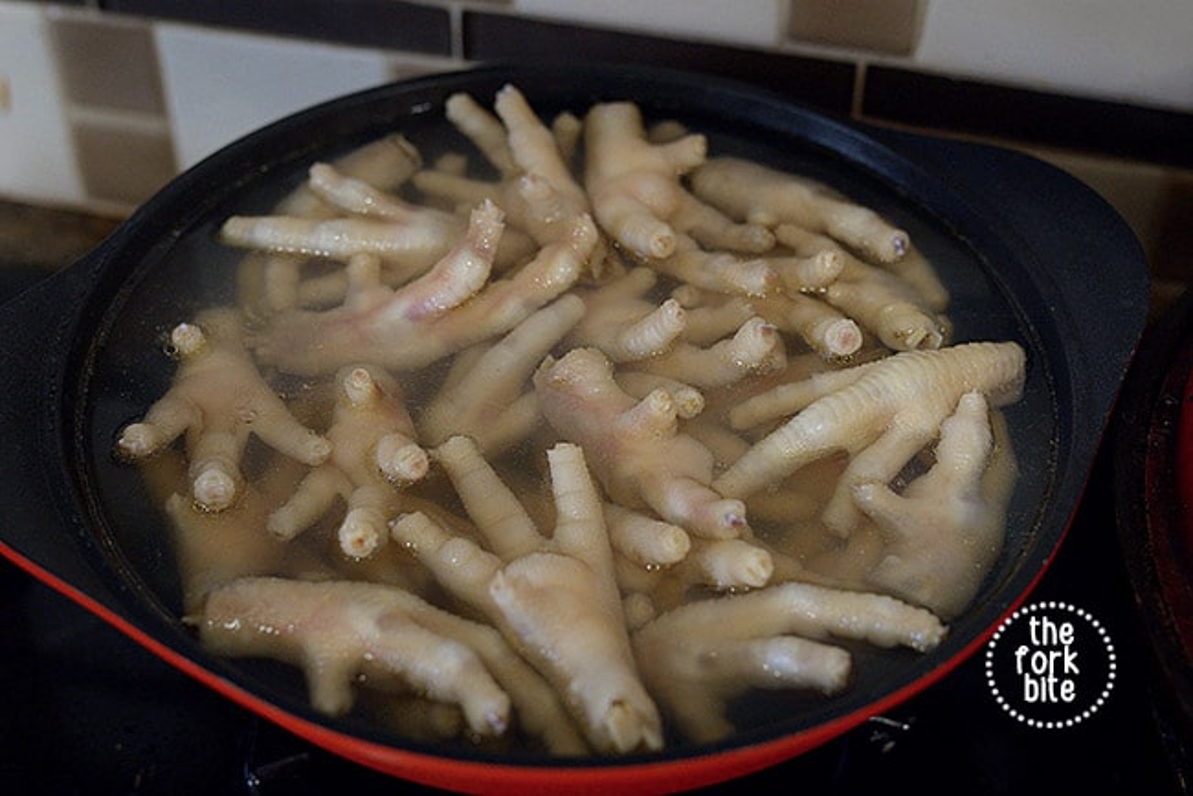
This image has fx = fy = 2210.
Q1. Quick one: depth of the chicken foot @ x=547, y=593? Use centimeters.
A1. 58.1 centimeters

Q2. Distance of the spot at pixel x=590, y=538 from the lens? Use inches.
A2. 23.6 inches

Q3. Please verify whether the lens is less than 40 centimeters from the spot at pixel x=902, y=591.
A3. no

